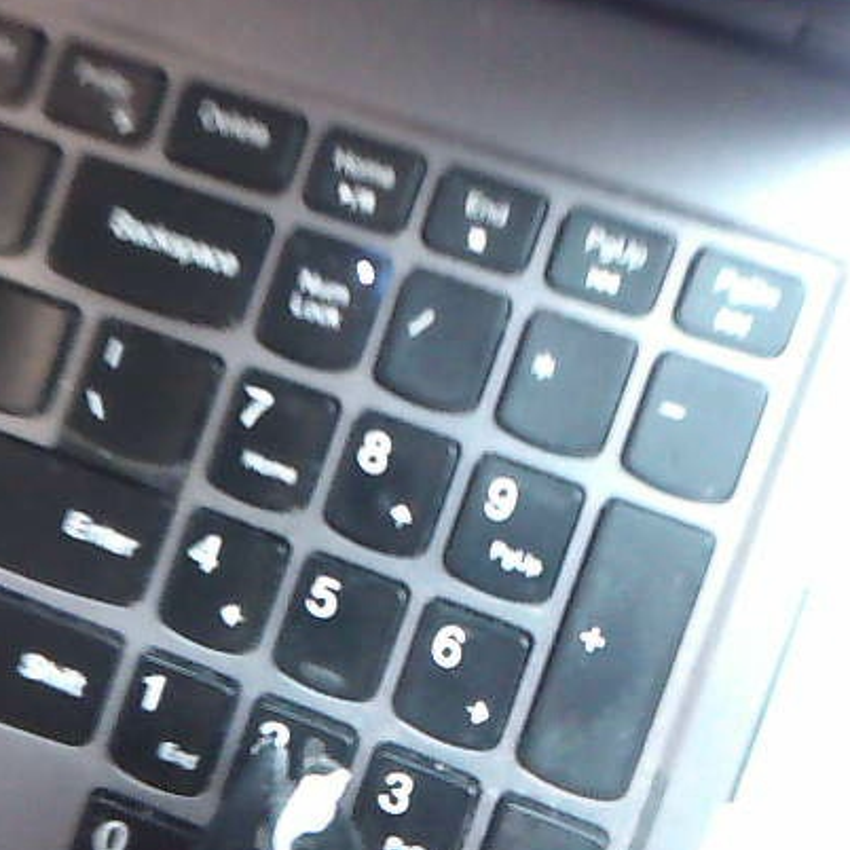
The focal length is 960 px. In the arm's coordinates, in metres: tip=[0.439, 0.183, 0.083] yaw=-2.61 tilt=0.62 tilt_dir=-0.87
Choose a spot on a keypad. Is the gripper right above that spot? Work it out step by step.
Keypad: at (404, 565)
Where the gripper would land: (323, 688)
Offset right in the image ≈ 0.010 m
Offset up in the image ≈ 0.015 m
Image right, in the arm's axes = (cos(yaw), sin(yaw)) = (cos(-2.61), sin(-2.61)) = (-0.862, -0.507)
Image up, in the arm's axes = (-sin(yaw), cos(yaw)) = (0.507, -0.862)
Move = offset right × image right + offset up × image up = 0.010 × (-0.862, -0.507) + 0.015 × (0.507, -0.862) = (-0.001, -0.018) m
Goal = tip + move = (0.439, 0.183) + (-0.001, -0.018) = (0.438, 0.165) m
Distance to move = √((-0.001)² + (-0.018)²) = 0.018 m
Lined up (within 0.02 m)? 0.018 < 0.02, so yes
